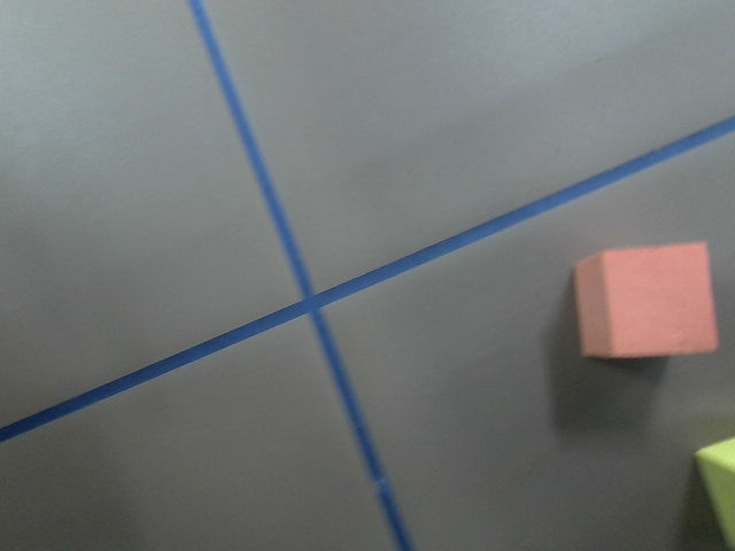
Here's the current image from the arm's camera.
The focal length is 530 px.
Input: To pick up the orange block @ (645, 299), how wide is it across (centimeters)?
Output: 8.3 cm
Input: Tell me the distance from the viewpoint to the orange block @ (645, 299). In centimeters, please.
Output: 31.5 cm
